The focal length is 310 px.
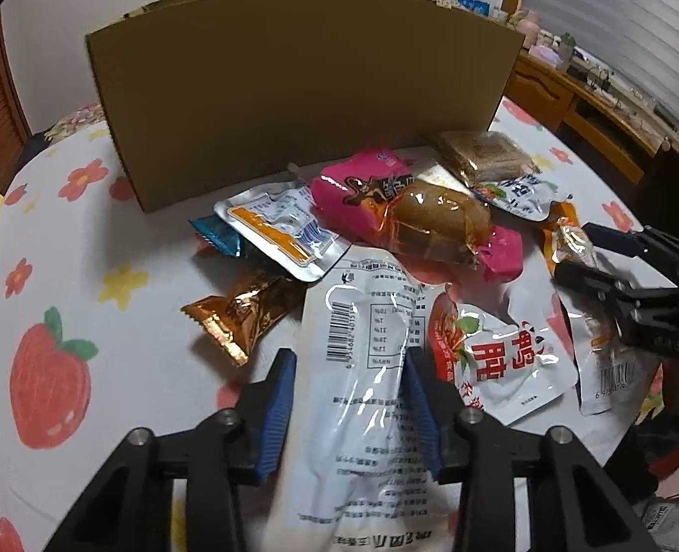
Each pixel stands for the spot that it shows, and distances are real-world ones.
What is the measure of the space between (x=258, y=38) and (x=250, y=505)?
0.207m

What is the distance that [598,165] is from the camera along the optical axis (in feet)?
3.305

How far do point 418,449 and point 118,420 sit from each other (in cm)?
12.8

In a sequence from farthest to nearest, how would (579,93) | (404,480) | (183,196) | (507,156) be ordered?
(579,93) → (507,156) → (183,196) → (404,480)

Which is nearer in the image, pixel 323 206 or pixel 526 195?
pixel 323 206

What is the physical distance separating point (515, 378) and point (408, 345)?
5.9 cm

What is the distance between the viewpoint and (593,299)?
0.154 meters

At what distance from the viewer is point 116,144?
124 millimetres

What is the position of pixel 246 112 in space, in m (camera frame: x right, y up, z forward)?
(-0.053, 0.091, 0.151)

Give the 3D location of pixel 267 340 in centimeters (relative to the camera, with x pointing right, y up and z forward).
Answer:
(-3.2, -2.9, 13.4)

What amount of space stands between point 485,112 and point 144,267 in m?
0.294

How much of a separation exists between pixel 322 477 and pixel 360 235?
11.1 cm

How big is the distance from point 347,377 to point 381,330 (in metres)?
0.023

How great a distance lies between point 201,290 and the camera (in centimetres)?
14.5

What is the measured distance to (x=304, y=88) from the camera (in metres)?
0.154

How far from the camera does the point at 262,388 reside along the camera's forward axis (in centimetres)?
8.9

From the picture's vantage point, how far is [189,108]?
0.432ft

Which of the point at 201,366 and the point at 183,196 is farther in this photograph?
the point at 183,196

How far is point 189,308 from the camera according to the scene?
118mm

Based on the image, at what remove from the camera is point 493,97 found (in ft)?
0.717

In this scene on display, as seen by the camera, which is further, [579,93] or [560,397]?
[579,93]

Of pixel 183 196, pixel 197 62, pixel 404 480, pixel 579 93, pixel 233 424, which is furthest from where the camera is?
pixel 579 93

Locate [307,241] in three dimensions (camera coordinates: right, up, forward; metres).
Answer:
(-0.015, 0.016, 0.143)
